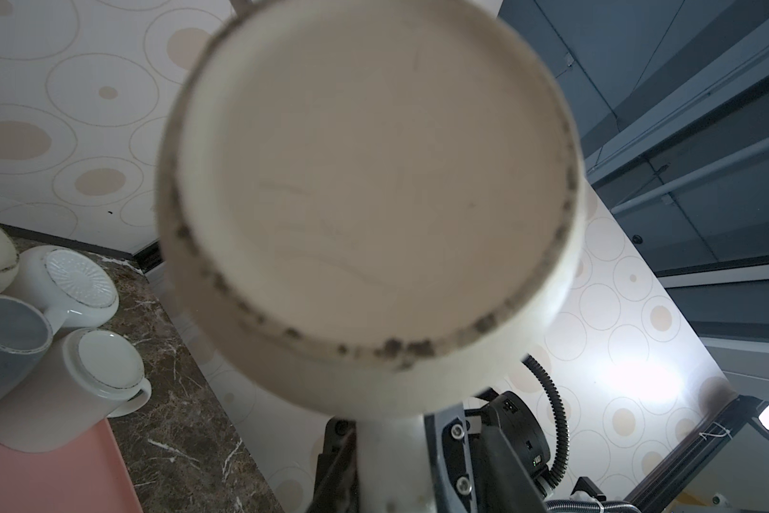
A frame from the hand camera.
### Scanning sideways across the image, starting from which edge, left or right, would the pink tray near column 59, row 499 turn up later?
right

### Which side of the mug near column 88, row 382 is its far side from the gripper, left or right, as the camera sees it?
left

